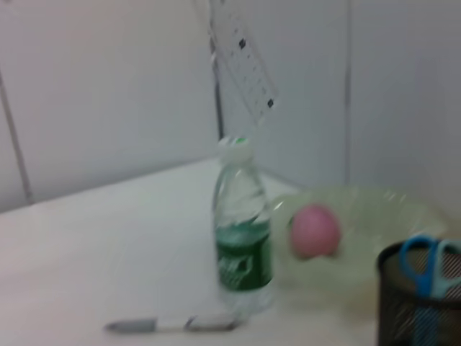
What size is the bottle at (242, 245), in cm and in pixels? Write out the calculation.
Real size ≈ 18.8 cm
Edge pixels: (238, 139), (245, 315)
Apparent size = √((245 − 238)² + (315 − 139)²) = 176 px
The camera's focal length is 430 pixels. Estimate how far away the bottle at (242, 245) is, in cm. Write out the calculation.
Depth = focal length × real size / apparent size = 430 × 18.8 / 176 = 45.9 cm
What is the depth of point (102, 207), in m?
0.777
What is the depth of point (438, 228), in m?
0.503
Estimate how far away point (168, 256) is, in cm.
59.1
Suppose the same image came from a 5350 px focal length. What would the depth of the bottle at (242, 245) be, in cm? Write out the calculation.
Depth = focal length × real size / apparent size = 5350 × 18.8 / 176 = 571.5 cm
